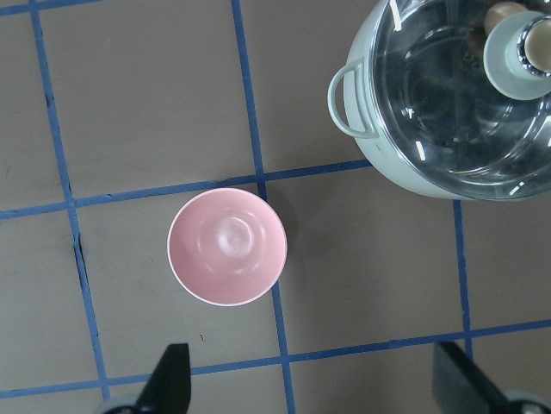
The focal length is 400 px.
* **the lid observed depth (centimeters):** 42.6
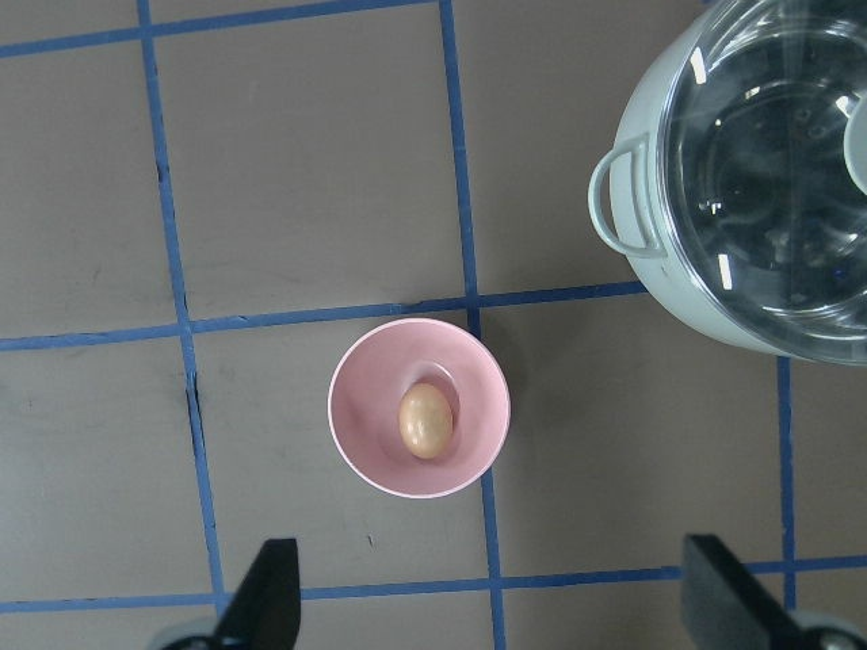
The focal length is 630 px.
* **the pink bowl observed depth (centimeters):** 49.5
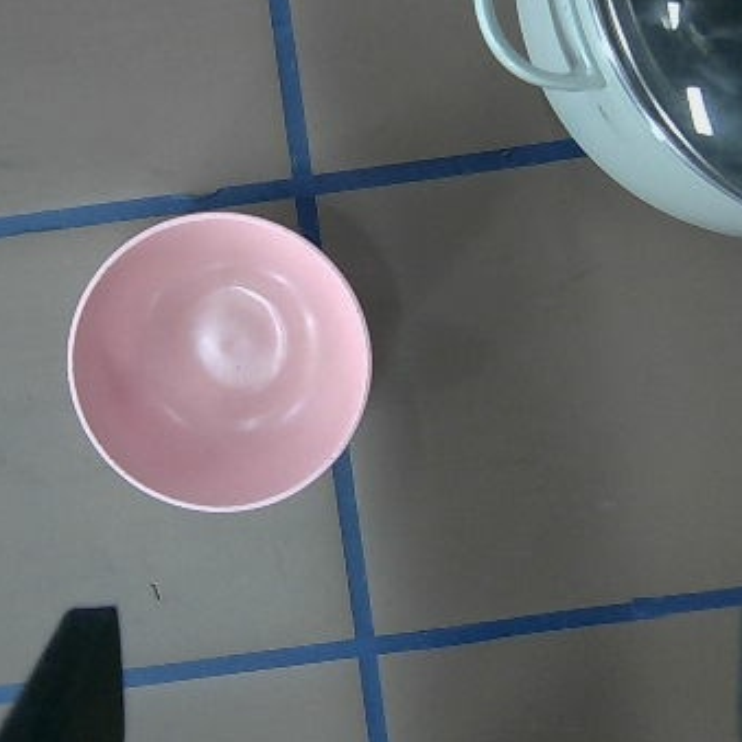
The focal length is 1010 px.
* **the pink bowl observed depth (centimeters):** 49.7
